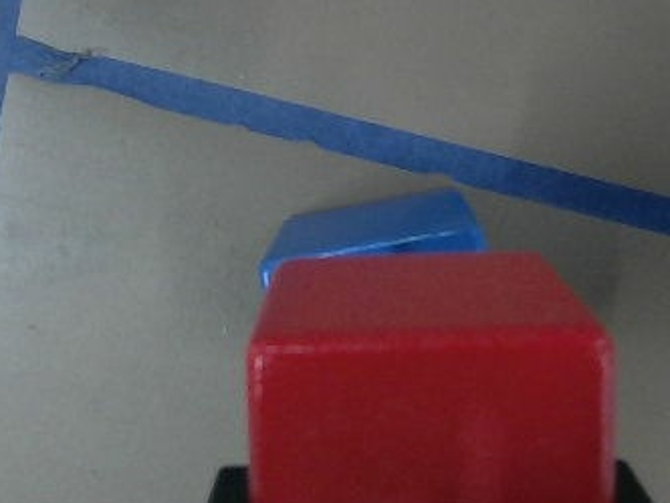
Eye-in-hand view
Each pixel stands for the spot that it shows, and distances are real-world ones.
| distance between pixel x=176, y=316 and pixel x=51, y=209 | 2 in. |
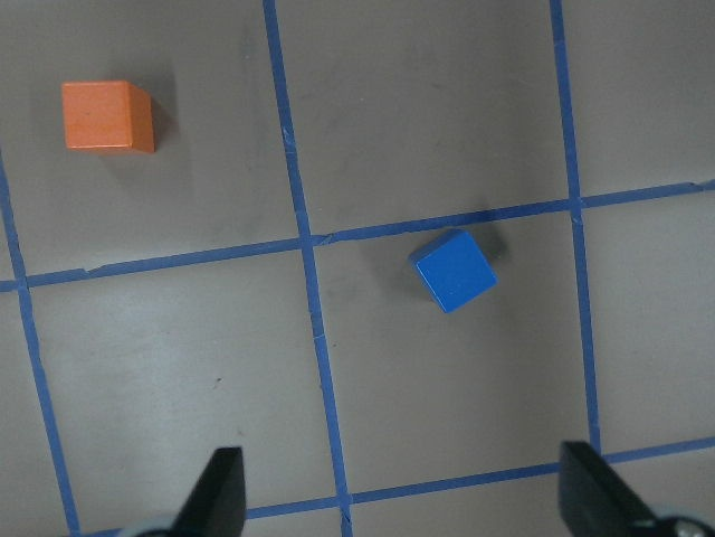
| distance between pixel x=255, y=312 and pixel x=158, y=424 | 5 in. |
